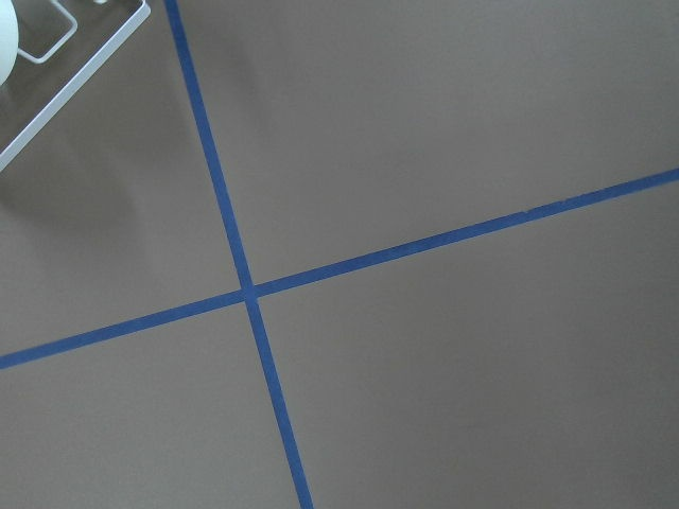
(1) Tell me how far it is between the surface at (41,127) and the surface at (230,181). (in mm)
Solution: 151 mm
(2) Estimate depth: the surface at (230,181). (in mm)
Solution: 390 mm
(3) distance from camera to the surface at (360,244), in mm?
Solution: 394 mm
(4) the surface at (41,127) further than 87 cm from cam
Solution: no
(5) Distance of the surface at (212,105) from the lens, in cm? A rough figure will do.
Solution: 39 cm
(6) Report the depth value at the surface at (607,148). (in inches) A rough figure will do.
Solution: 16 in
